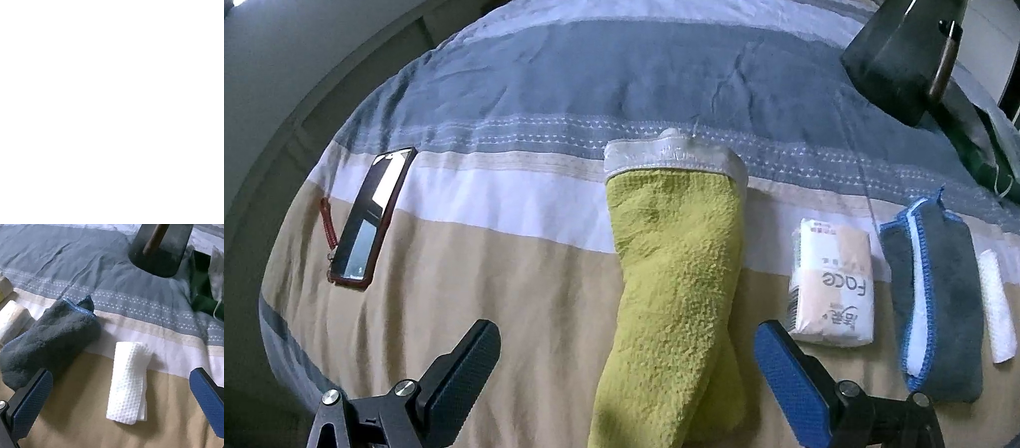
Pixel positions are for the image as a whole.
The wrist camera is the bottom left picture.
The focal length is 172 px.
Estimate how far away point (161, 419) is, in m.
0.195
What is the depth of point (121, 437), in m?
0.172
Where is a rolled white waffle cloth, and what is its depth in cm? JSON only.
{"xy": [128, 383], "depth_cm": 19.0}
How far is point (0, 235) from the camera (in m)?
0.520
